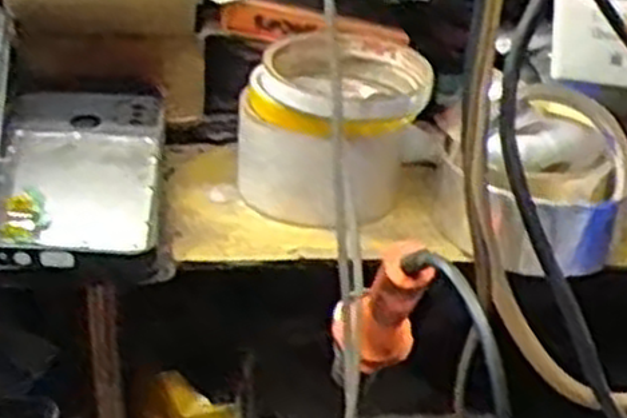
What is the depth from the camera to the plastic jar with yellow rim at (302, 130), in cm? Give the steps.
Edges: (319, 31), (319, 228)
True span parallel to the image plane ≈ 10.3 cm
Span in pixels = 228 - 31 = 197 px
Focal length ≈ 1030 px
Depth = focal length * true span / span in pixels = 1030 * 10.3 / 197 = 53.9 cm
